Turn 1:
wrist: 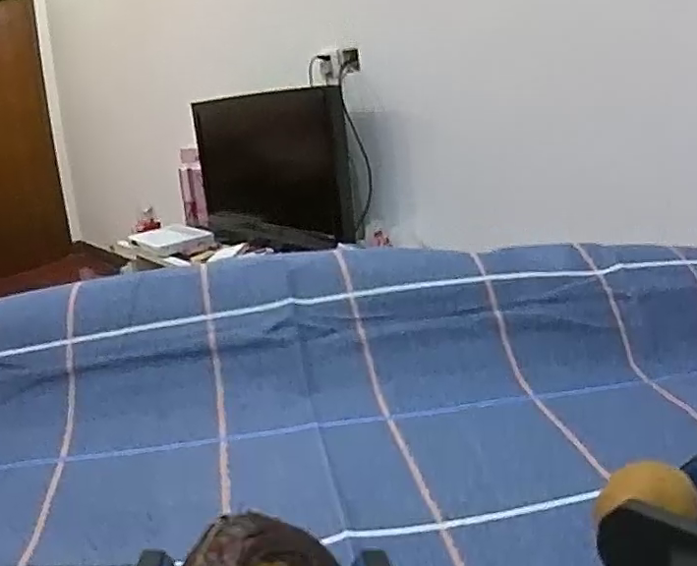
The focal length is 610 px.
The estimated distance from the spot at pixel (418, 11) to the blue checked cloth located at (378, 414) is 1363 millimetres.
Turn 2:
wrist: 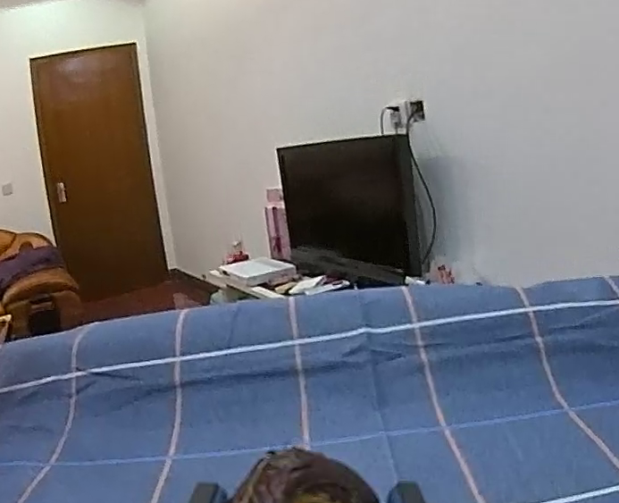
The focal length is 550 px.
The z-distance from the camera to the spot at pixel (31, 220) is 3833 millimetres.
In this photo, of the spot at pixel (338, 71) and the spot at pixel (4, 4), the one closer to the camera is the spot at pixel (338, 71).
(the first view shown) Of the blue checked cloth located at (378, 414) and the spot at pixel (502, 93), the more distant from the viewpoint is the spot at pixel (502, 93).
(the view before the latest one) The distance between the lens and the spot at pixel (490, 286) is 382 millimetres.
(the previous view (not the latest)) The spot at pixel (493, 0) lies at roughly 1254 millimetres from the camera.
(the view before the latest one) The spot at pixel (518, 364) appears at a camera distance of 360 millimetres.
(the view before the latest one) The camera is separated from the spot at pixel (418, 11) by 1429 millimetres.
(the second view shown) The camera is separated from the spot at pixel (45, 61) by 3797 millimetres.
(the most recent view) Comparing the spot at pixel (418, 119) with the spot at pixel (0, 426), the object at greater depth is the spot at pixel (418, 119).
